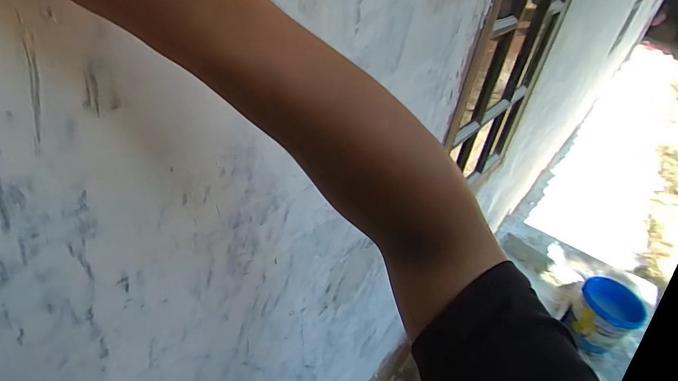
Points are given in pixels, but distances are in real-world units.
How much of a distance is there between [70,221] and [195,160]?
0.288 ft

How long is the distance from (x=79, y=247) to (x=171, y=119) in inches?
3.89

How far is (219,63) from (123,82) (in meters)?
0.082

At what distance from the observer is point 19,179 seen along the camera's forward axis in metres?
0.210

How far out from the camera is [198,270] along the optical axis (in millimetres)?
361

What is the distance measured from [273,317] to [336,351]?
35.7 cm

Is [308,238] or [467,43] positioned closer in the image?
[308,238]

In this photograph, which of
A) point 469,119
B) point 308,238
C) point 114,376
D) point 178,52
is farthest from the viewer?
point 469,119

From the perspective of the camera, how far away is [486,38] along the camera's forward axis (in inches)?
27.39

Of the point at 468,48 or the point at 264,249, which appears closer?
the point at 264,249

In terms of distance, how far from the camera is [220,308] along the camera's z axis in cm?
42.0

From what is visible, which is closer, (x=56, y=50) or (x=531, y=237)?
(x=56, y=50)

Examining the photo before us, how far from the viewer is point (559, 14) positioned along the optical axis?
1.053 metres

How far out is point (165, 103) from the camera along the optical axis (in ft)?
0.837

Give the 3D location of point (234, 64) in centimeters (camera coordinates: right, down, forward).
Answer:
(-4.7, -5.7, 18.4)

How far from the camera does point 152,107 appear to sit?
0.824 feet

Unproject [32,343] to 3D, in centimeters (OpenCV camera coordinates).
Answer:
(-19.7, 9.8, 26.1)

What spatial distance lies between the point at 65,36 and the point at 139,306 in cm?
21.0

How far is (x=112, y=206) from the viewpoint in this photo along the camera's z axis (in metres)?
0.262

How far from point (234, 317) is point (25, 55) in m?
0.336

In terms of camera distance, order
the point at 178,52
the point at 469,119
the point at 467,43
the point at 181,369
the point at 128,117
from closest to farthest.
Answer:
the point at 178,52 < the point at 128,117 < the point at 181,369 < the point at 467,43 < the point at 469,119

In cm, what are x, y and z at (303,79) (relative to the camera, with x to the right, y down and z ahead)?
(-1.7, -5.4, 19.8)

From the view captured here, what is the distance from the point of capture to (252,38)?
0.602 feet
